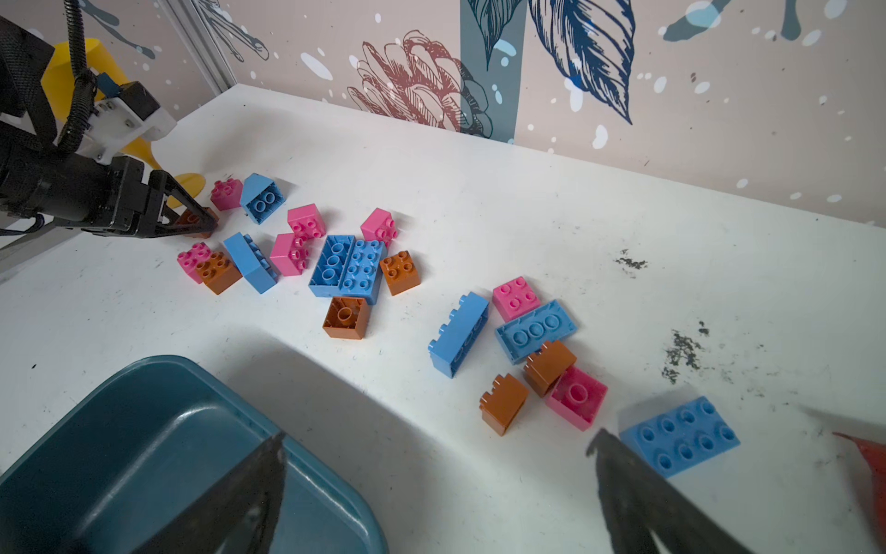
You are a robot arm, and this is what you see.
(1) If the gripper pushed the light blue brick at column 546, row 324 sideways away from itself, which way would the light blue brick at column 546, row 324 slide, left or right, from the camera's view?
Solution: right
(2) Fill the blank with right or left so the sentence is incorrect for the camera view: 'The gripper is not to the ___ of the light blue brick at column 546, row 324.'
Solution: left
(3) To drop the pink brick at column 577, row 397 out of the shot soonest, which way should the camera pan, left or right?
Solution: left
